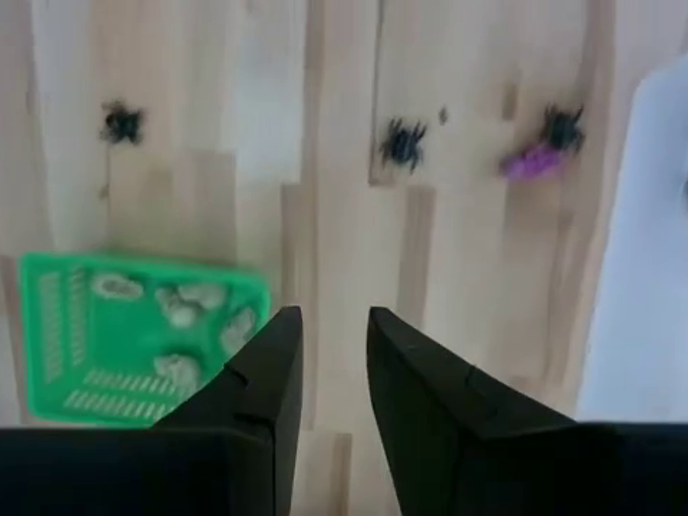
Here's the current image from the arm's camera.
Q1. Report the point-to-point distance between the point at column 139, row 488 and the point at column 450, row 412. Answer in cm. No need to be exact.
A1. 4

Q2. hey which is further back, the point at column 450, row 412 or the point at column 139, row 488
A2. point at column 450, row 412

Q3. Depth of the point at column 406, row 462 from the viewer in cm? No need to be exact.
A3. 8

